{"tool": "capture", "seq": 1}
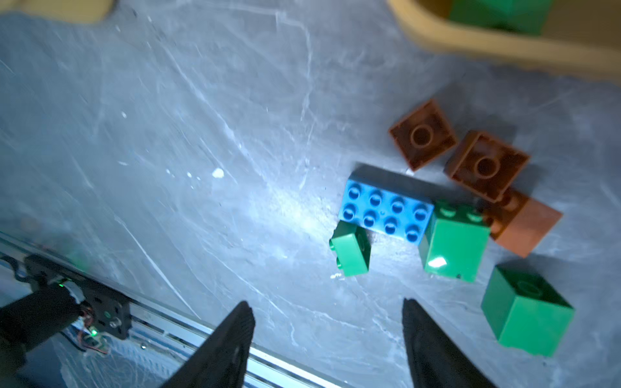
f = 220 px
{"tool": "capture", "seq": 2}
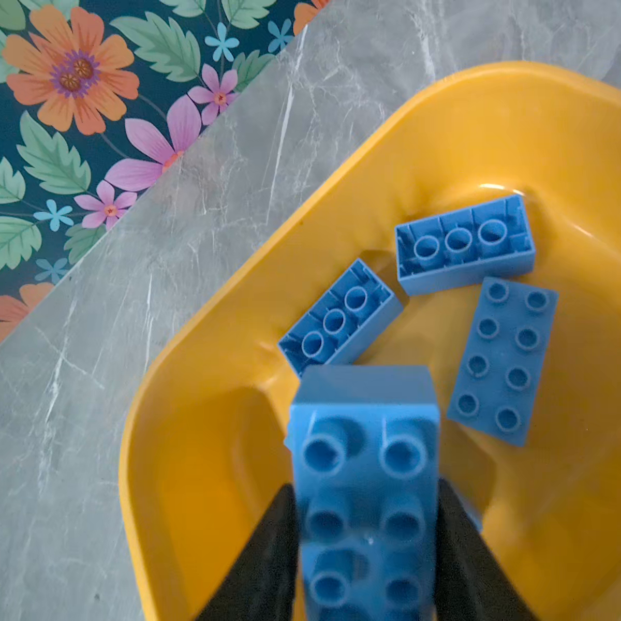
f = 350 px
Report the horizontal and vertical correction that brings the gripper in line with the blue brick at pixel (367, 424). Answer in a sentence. Move the gripper 0.003m to the right and 0.033m up.
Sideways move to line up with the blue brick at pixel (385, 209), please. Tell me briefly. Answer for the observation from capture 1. Maybe 0.048m to the right.
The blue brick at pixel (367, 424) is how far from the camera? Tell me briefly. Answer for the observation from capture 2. Maybe 0.072m.
